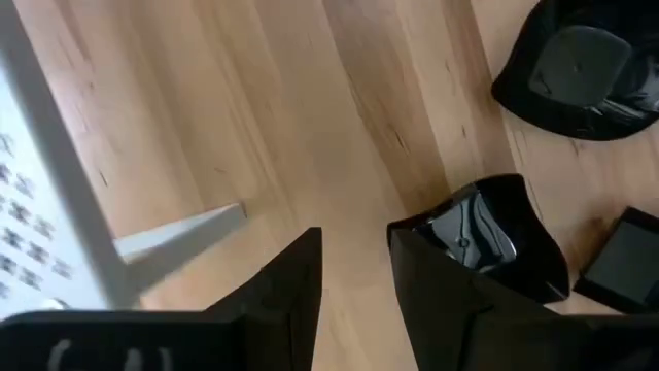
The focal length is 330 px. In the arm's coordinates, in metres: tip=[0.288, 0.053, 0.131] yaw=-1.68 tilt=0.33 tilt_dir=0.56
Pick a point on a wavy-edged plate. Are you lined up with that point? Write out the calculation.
Wavy-edged plate: pixel (484, 242)
Where the gripper would land: (386, 198)
Offset right in the picture: about 0.063 m
Offset up in the picture: about -0.025 m
Picture right, in the arm's axes = (cos(yaw), sin(yaw)) = (cos(-1.68), sin(-1.68)) = (-0.109, -0.994)
Picture up, in the arm's axes = (-sin(yaw), cos(yaw)) = (0.994, -0.109)
Move = offset right * picture right + offset up * picture up = 0.063 * (-0.109, -0.994) + (-0.025) * (0.994, -0.109) = (-0.032, -0.060) m
Target = tip + move = (0.288, 0.053) + (-0.032, -0.060) = (0.256, -0.007) m
Distance to move = sqrt((-0.032)^2 + (-0.060)^2) = 0.068 m
Lined up (within 0.02 m)? 0.068 >= 0.02, so no
